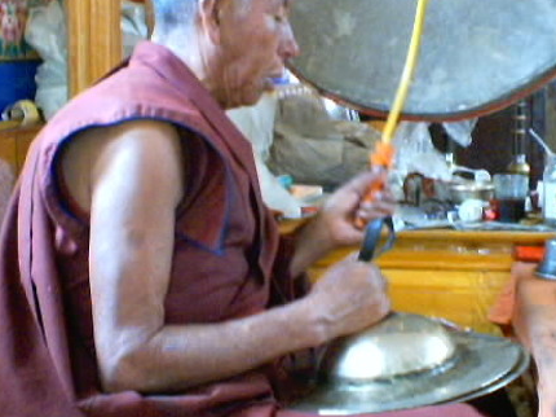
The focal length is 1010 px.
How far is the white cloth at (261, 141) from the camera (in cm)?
267.6
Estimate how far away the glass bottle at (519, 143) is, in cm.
292.6
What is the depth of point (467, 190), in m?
2.58
